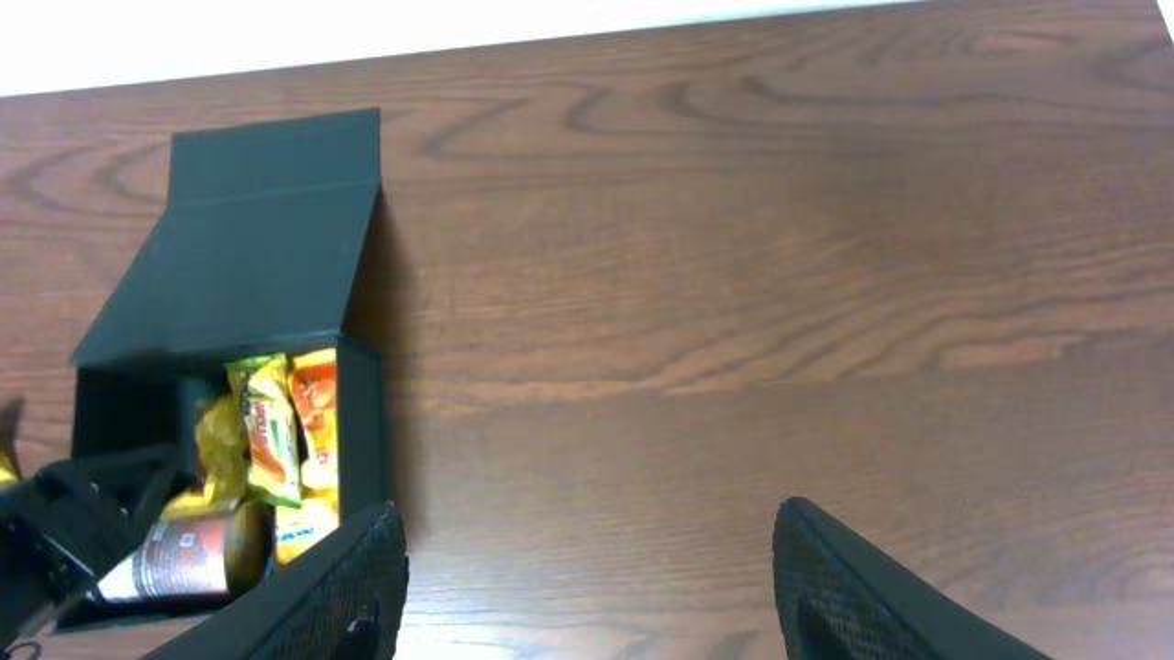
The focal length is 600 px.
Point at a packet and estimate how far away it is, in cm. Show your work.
Position in the image: (254, 373)
Edge pixels: (255, 358), (276, 503)
Size in the image = sqrt((276 - 255)^2 + (503 - 358)^2) = 147 px
Real size ≈ 11.1 cm
Distance = focal length * real size / size in the image = 600 * 11.1 / 147 = 45.3 cm
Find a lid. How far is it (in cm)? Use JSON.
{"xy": [239, 277], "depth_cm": 47.1}
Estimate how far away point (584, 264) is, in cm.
51.5
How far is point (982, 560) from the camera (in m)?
0.44
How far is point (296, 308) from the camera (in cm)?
44.1
